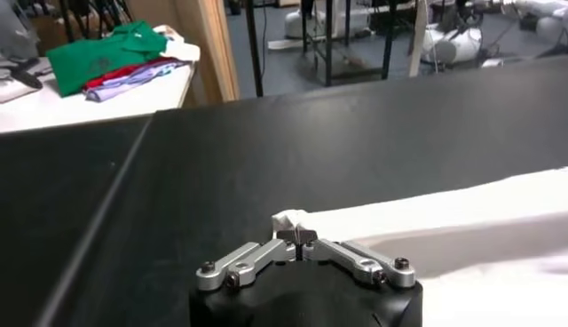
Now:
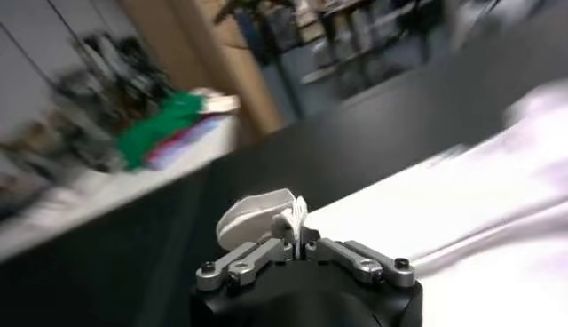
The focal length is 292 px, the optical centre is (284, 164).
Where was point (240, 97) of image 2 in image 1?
[201, 49]
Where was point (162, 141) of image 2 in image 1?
[106, 70]
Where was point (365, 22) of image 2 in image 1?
[342, 7]
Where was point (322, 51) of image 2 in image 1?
[294, 21]
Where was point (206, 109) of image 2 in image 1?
[165, 52]
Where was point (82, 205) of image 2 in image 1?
out of view
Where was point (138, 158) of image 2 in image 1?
[71, 79]
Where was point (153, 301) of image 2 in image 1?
[74, 242]
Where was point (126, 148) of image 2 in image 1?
[58, 62]
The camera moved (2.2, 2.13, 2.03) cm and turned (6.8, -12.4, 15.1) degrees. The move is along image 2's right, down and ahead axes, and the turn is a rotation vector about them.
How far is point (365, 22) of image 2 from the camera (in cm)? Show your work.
In image 1: (342, 7)
Lens distortion: small
Without the rotation = (342, 7) rotated by (-6.8, 12.4, -15.1) degrees = (366, 25)
Shift in y = 25 - 22 = 3 px, too small to triangulate
Depth by eye ≈ 342.8 cm
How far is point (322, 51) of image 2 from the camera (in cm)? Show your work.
In image 1: (294, 21)
Lens distortion: small
Without the rotation = (294, 21) rotated by (-6.8, 12.4, -15.1) degrees = (323, 54)
Shift in y = 54 - 51 = 3 px, too small to triangulate
Depth by eye ≈ 384.4 cm
